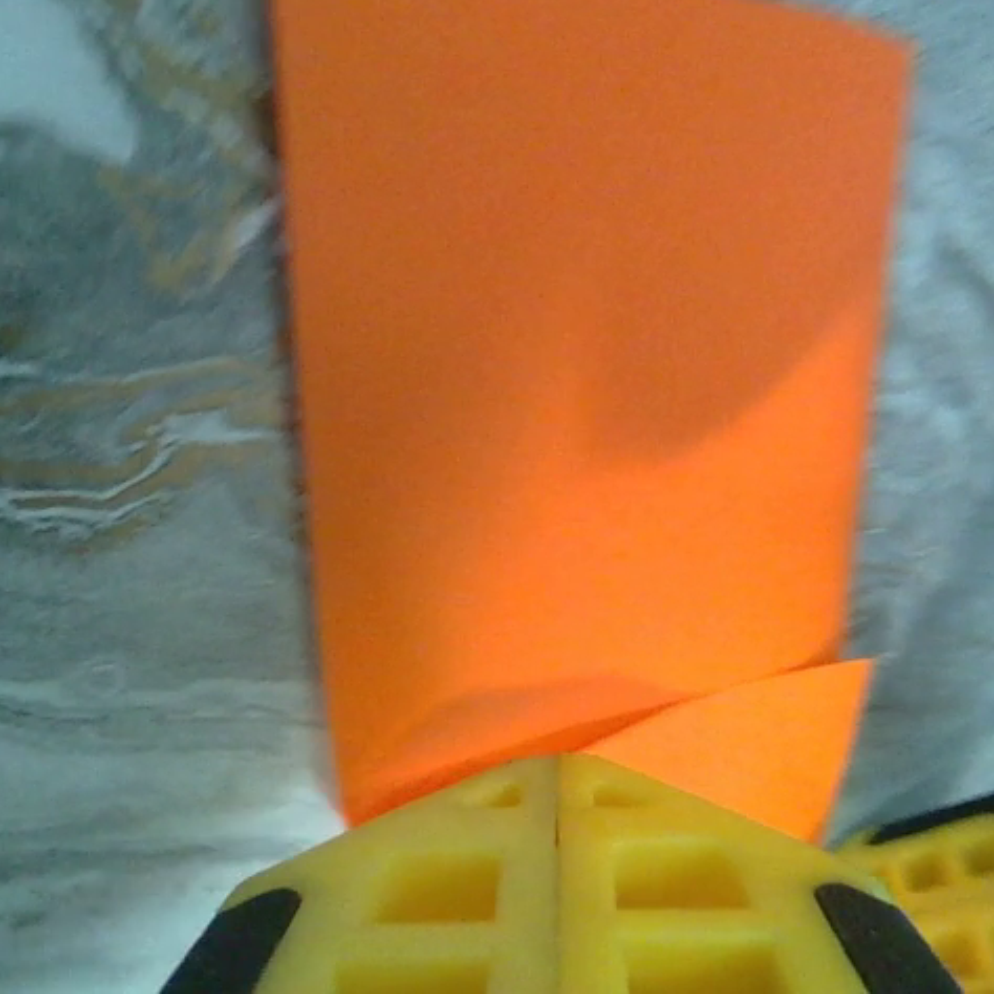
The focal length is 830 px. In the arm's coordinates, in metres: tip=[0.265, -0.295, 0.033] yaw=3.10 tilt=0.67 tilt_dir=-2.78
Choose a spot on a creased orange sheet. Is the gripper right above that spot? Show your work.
Creased orange sheet: pixel (586, 212)
Going straight down, the gripper lands at: (460, 731)
Error right in the image ≈ 0.020 m
Error up in the image ≈ 0.067 m
Image right, in the arm's axes = (cos(yaw), sin(yaw)) = (cos(3.10), sin(3.10)) = (-0.999, 0.042)
Image up, in the arm's axes = (-sin(yaw), cos(yaw)) = (-0.042, -0.999)
Move = error right · image right + error up · image up = 0.020 · (-0.999, 0.042) + 0.067 · (-0.042, -0.999) = (-0.023, -0.066) m
Target = tip + move = (0.265, -0.295) + (-0.023, -0.066) = (0.242, -0.361) m
Length of the move = √((-0.023)² + (-0.066)²) = 0.070 m
Lined up (within 0.02 m)? 0.070 ≥ 0.02, so no
